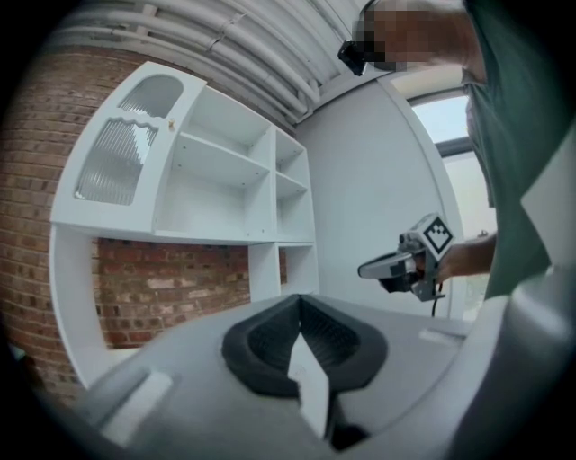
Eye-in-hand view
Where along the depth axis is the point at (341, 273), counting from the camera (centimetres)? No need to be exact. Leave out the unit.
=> 96
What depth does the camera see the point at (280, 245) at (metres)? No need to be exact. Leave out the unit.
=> 0.57
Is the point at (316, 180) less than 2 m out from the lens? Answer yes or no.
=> yes
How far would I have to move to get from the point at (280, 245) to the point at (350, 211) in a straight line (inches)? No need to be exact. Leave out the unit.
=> 26
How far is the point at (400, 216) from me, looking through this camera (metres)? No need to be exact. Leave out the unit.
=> 0.74
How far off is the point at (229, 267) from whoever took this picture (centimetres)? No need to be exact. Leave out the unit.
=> 68
